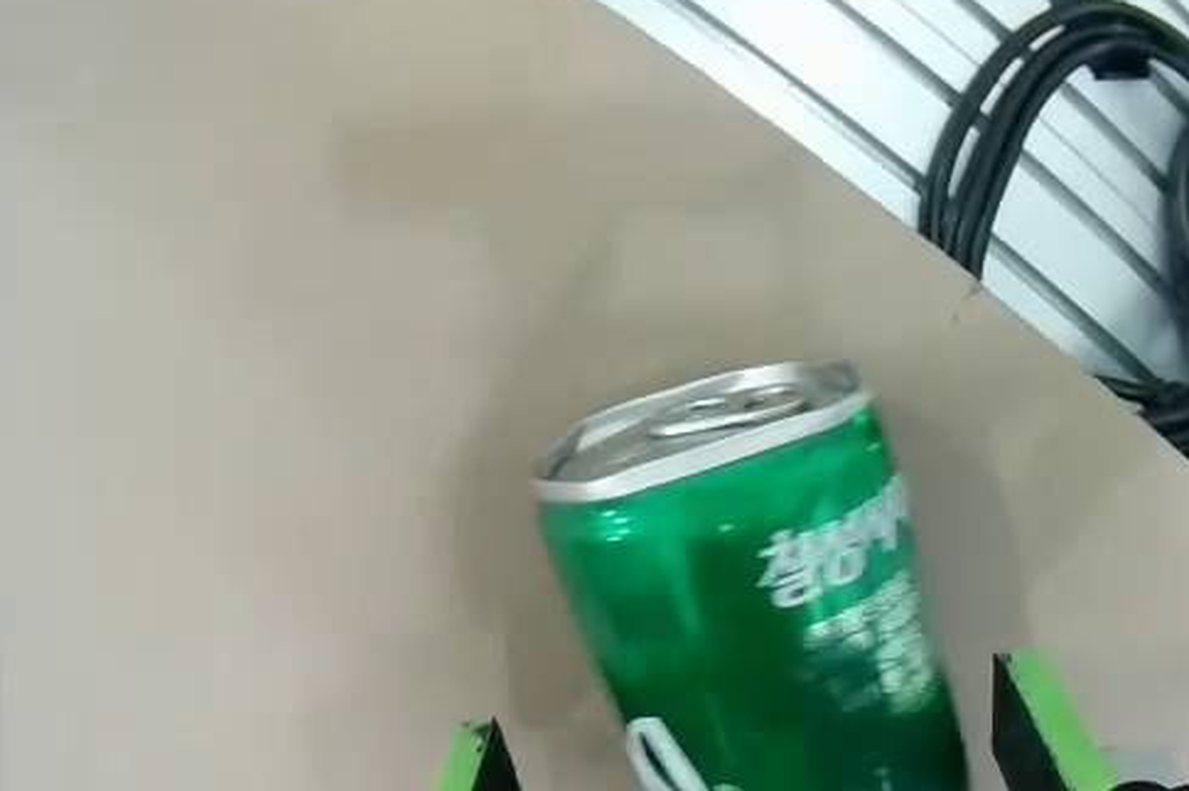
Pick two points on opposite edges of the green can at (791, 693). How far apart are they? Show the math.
Real size ~ 4.0 cm
Opposite edges: (625, 732), (939, 659)
Size in the image = sqrt((939 - 625)**2 + (732 - 659)**2) = 322 px
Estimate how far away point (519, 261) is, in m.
0.13
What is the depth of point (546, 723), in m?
0.14
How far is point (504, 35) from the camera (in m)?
0.12
